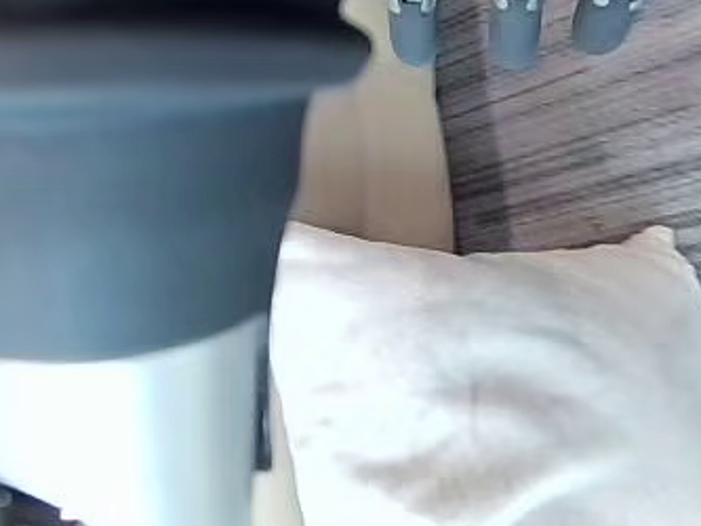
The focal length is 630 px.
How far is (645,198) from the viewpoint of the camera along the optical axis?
23.03 inches

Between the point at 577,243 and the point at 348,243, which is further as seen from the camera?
the point at 577,243

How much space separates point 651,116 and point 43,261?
0.63 metres

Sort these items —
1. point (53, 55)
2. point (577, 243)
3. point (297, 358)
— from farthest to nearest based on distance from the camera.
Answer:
1. point (577, 243)
2. point (297, 358)
3. point (53, 55)

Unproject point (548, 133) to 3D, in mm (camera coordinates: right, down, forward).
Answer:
(213, -139, 653)

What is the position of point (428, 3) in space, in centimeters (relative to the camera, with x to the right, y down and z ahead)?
(1.8, -6.2, 14.4)

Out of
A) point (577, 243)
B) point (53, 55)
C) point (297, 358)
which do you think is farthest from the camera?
point (577, 243)

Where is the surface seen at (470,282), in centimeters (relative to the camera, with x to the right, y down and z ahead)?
(7.0, 1.1, 36.7)

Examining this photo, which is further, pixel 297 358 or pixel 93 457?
pixel 297 358

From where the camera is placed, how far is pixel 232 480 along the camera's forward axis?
0.07 metres

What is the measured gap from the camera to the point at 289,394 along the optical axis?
356 mm

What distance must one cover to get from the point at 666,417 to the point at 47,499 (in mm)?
415

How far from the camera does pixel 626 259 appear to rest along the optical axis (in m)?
0.49

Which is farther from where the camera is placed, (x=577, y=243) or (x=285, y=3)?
(x=577, y=243)

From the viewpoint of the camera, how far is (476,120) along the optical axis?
0.71m

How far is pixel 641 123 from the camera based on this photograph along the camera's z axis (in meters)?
0.59

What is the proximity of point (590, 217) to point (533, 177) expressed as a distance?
7.8 centimetres

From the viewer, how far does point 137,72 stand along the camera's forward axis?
0.163 feet

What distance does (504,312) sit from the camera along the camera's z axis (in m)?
0.37

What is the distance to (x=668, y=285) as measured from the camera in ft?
1.62

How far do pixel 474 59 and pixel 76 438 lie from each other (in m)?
0.72

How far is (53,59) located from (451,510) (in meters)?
0.33
